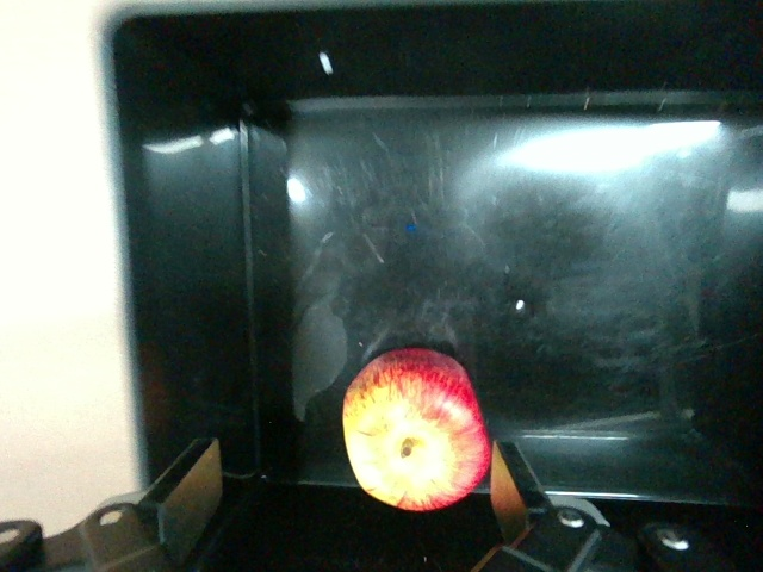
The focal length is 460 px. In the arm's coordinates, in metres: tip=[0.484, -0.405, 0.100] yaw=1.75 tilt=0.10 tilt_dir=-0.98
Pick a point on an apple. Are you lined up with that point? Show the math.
Apple: pixel (416, 430)
Going straight down, the gripper lands at: (369, 423)
Offset right in the image ≈ 0.021 m
Offset up in the image ≈ -0.002 m
Image right, in the arm's axes = (cos(yaw), sin(yaw)) = (cos(1.75), sin(1.75)) = (-0.178, 0.984)
Image up, in the arm's axes = (-sin(yaw), cos(yaw)) = (-0.984, -0.178)
Move = offset right · image right + offset up · image up = 0.021 · (-0.178, 0.984) + (-0.002) · (-0.984, -0.178) = (-0.002, 0.021) m
Target = tip + move = (0.484, -0.405) + (-0.002, 0.021) = (0.482, -0.384) m
Distance to move = √((-0.002)² + 0.021²) = 0.021 m
Lined up (within 0.02 m)? 0.021 ≥ 0.02, so no
